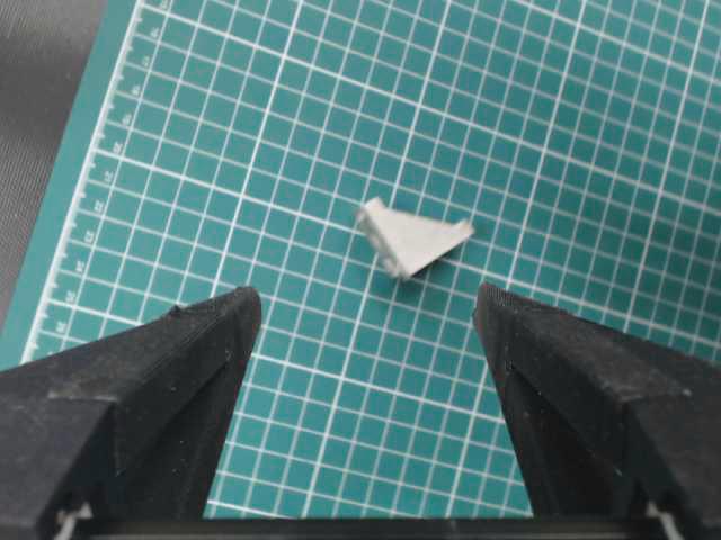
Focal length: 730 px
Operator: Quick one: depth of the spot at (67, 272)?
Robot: roughly 0.24 m
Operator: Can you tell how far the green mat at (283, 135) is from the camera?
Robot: roughly 0.25 m
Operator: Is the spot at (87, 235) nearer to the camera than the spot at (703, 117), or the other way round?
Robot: the spot at (87, 235)
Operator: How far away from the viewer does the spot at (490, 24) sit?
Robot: roughly 0.27 m
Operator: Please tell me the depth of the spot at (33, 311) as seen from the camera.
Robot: roughly 0.24 m
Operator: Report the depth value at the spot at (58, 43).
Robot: roughly 0.24 m
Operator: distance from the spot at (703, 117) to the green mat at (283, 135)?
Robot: roughly 0.17 m
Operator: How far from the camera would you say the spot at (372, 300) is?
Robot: roughly 0.26 m
